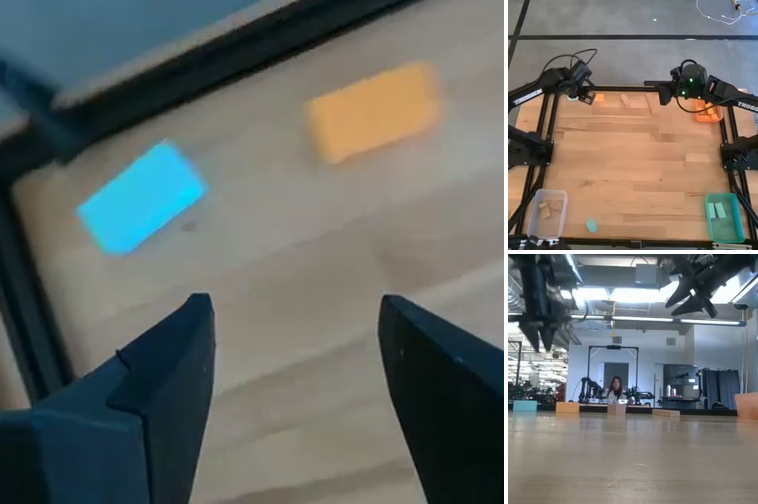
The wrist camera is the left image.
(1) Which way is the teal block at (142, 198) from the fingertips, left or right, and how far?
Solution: 69 mm to the left
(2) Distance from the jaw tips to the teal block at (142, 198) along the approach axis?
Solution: 158 mm
